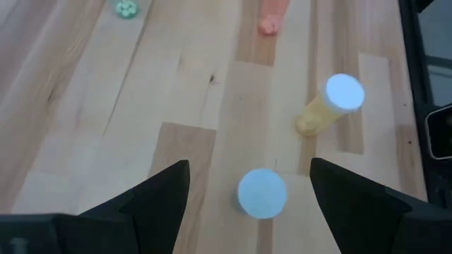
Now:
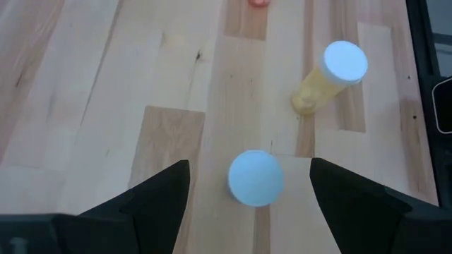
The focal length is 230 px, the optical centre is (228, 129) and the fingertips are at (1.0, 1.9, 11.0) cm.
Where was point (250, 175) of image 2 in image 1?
[256, 189]
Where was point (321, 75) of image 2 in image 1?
[323, 102]
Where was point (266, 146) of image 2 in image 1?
[271, 164]
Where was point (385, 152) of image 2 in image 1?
[381, 174]
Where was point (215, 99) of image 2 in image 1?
[226, 119]
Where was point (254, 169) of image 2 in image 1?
[261, 185]
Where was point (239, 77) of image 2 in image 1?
[248, 100]
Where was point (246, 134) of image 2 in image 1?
[253, 151]
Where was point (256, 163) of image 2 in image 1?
[262, 179]
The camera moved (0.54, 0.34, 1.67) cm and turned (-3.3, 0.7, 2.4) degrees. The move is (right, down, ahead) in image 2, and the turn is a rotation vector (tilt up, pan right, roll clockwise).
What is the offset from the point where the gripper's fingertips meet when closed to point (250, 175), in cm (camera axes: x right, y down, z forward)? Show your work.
Match in image 1: (256, 189)
Lens distortion: small
With the camera's turn undone = (256, 189) rotated by (3.3, -0.7, -2.4) degrees = (255, 174)
Parallax in x = 255 - 250 = 5 px, too small to triangulate
Estimated depth ≈ 11.7 cm
Right of the camera = (x - centre x) · depth / focal length = (250 - 228) · 11.7 / 230 = 1.1 cm
Down from the camera = (y - centre y) · depth / focal length = (175 - 129) · 11.7 / 230 = 2.3 cm
Offset = (right, down, depth) - fingertips = (1.1, 2.3, 11.7) - (1.0, 1.9, 11.0) = (0.1, 0.4, 0.7) cm
Between the fingers? maybe
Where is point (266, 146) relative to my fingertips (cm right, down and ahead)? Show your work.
Match in image 1: (271, 164)
Lens distortion: small
With the camera's turn undone = (271, 164) rotated by (3.3, -0.7, -2.4) degrees = (269, 149)
Parallax in x = 269 - 266 = 3 px, too small to triangulate
Estimated depth ≈ 18.0 cm
Right of the camera = (x - centre x) · depth / focal length = (266 - 228) · 18.0 / 230 = 3.0 cm
Down from the camera = (y - centre y) · depth / focal length = (146 - 129) · 18.0 / 230 = 1.3 cm
Offset = (right, down, depth) - fingertips = (3.0, 1.3, 18.0) - (1.0, 1.9, 11.0) = (2.0, -0.6, 7.0) cm
Between the fingers? no
